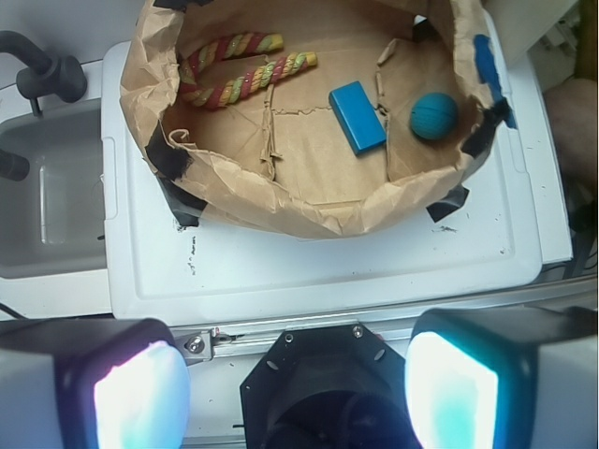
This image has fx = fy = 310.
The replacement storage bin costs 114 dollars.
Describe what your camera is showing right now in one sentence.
A brown paper enclosure held with tape sits on a white plastic surface and contains a blue block, a blue ball and a colourful twisted rope-like item, with a grey sink to the left and gripper parts in the foreground.
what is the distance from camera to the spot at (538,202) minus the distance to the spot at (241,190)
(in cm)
11.7 centimeters
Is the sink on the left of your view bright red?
No, it's grey.
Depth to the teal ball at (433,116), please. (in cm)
25.4 centimeters
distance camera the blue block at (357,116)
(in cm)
27.3 centimeters
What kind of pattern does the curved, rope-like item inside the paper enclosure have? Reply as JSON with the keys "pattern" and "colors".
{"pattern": "twisted spiral stripes", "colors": ["red", "yellow", "green"]}
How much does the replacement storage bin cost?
114 dollars
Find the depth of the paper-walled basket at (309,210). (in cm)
15.6 centimeters
